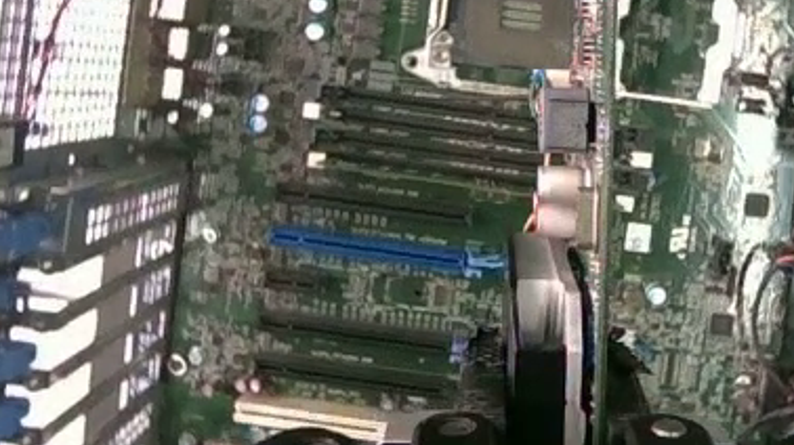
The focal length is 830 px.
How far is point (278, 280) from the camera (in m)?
0.38
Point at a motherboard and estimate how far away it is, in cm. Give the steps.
Location: (368, 40)
Opposite edges: (151, 109), (790, 176)
Apparent span = sqrt((790 - 151)^2 + (176 - 109)^2) = 643 px
Real span ≈ 29.4 cm
Distance from the camera = focal length * real span / apparent span = 830 * 29.4 / 643 = 38.0 cm
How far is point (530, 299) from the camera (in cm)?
13.2
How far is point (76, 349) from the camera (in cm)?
29.8
